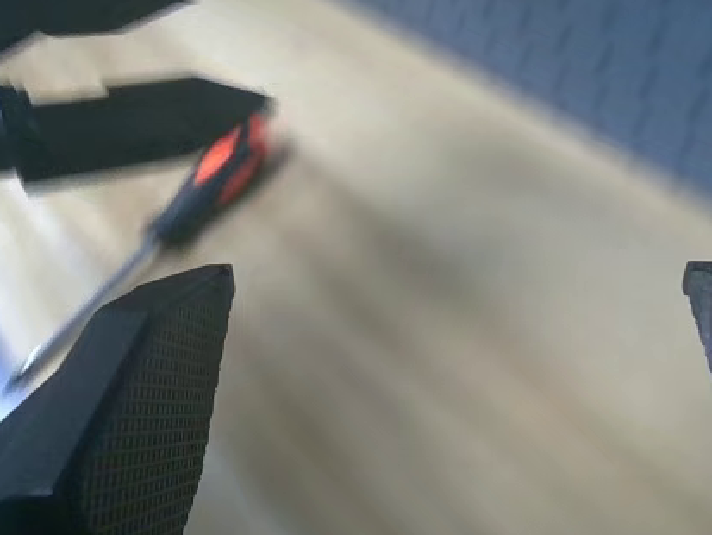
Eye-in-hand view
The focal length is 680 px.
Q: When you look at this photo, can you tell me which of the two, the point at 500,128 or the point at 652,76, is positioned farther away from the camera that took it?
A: the point at 500,128
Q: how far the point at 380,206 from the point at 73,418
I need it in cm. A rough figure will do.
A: 31 cm
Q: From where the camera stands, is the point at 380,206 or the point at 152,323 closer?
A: the point at 152,323
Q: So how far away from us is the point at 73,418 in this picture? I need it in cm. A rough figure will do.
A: 7 cm
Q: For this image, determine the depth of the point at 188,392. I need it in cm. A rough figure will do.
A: 9 cm
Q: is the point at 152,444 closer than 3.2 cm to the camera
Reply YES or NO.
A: NO
